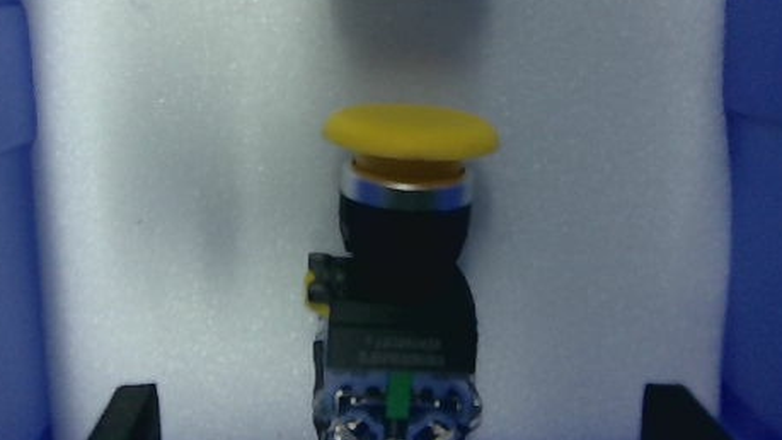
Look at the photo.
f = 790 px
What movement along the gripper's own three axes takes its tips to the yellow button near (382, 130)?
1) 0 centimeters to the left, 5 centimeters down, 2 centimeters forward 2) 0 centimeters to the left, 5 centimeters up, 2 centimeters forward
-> 2) 0 centimeters to the left, 5 centimeters up, 2 centimeters forward
